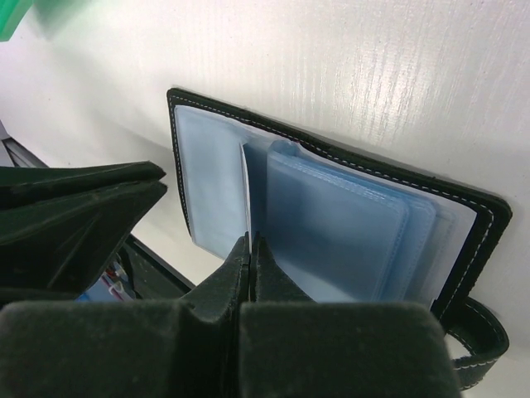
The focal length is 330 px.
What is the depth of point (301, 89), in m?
0.118
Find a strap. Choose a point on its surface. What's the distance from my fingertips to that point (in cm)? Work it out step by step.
Where the fingertips would meet: pixel (253, 243), depth ≈ 14.9 cm
Strap: pixel (477, 329), depth ≈ 11.2 cm
Forward = object depth - fingertip depth = 11.2 - 14.9 = -3.7 cm
Right of the fingertips ≈ 7.9 cm
Down from the fingertips ≈ 2.5 cm
Distance = sqrt(forward^2 + right^2 + down^2) = sqrt((-3.7)^2 + 7.9^2 + 2.5^2) = 9.1 cm
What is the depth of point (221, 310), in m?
0.070
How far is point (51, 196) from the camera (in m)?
0.167
